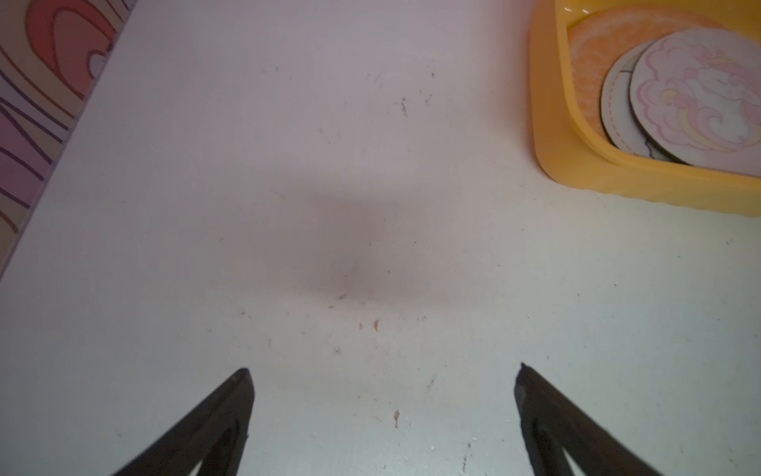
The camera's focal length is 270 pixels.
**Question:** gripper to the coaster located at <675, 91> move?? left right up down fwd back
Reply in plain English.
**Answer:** Estimate: 28.3 centimeters to the right, 8.8 centimeters up and 22.2 centimeters forward.

